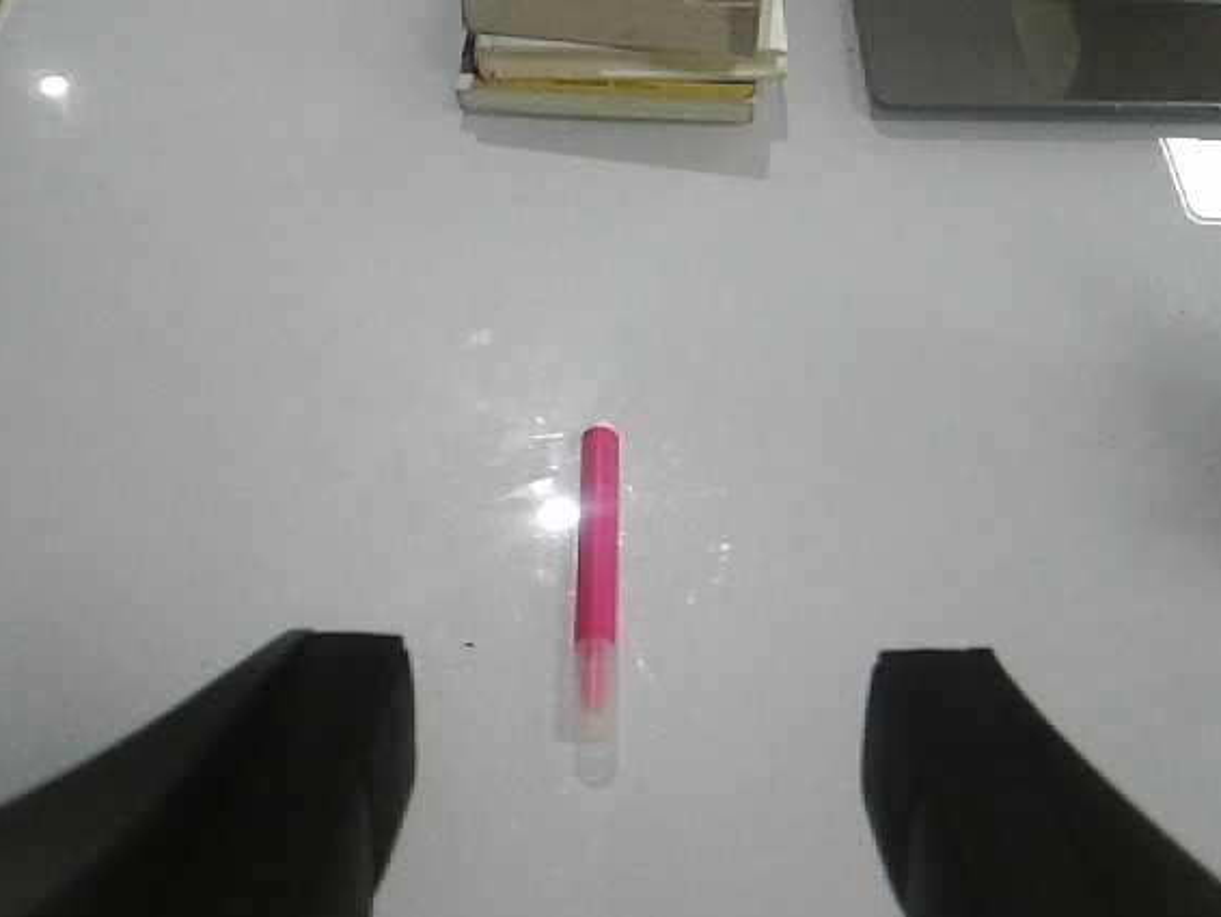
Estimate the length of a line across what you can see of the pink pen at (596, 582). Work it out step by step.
Real span ≈ 14.2 cm
Endpoints: (593, 784), (600, 426)
Span in pixels = sqrt((600 - 593)^2 + (784 - 426)^2) = 358 px
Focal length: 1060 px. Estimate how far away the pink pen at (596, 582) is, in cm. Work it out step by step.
Depth = focal length * real span / span in pixels = 1060 * 14.2 / 358 = 42.0 cm
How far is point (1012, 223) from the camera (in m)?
0.517
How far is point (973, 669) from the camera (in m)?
0.103
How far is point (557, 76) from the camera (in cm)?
53.8
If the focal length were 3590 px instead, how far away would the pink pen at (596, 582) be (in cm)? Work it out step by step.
Depth = focal length * real span / span in pixels = 3590 * 14.2 / 358 = 142.4 cm
